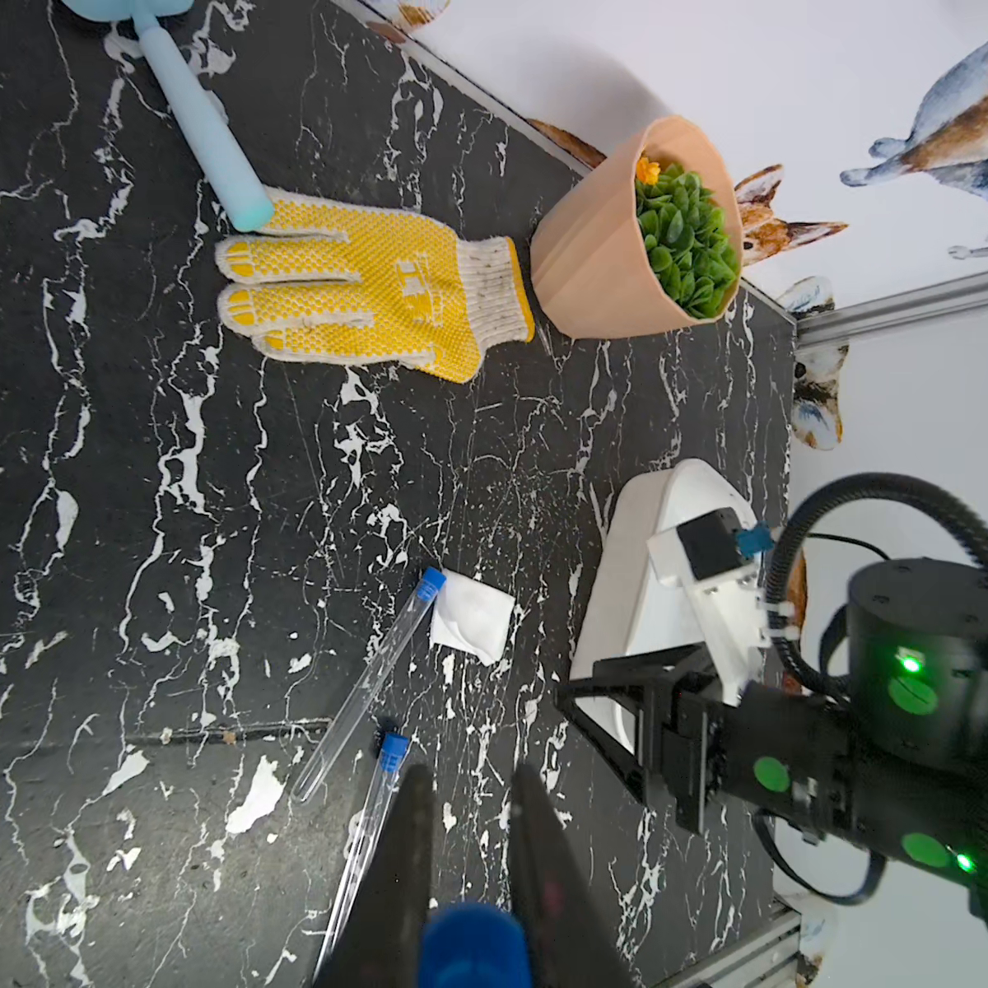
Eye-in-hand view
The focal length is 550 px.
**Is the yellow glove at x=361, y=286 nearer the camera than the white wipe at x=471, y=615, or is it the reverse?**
The yellow glove

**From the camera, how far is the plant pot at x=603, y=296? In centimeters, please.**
40.6 centimeters

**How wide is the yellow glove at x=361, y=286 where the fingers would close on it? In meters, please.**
0.105 meters

